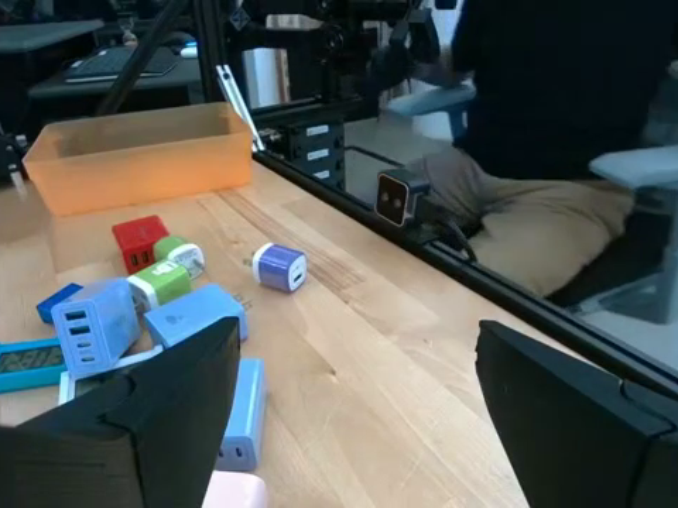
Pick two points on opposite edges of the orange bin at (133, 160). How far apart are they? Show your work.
Physical span ≈ 24.3 cm
Edges: (27, 173), (250, 142)
Span in pixels = √((250 − 27)² + (173 − 142)²) = 225 px
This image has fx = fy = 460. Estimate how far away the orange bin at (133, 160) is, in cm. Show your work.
Depth = focal length × physical span ÷ span in pixels = 460 × 24.3 ÷ 225 = 49.7 cm
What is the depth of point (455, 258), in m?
0.397
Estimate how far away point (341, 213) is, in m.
0.497
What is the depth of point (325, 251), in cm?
42.8
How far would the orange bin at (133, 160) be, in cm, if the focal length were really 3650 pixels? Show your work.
Depth = focal length × physical span ÷ span in pixels = 3650 × 24.3 ÷ 225 = 394.2 cm
